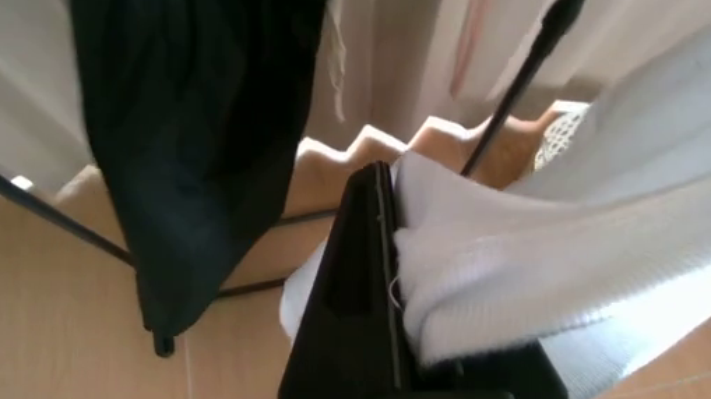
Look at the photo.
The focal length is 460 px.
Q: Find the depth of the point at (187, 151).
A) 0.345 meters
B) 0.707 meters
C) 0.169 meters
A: A) 0.345 meters
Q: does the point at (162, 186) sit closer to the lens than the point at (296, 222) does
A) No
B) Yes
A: B) Yes
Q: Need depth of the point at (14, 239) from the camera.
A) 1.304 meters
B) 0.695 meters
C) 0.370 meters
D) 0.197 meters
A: A) 1.304 meters
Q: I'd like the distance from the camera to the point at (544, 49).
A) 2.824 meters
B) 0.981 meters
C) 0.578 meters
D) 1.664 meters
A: C) 0.578 meters
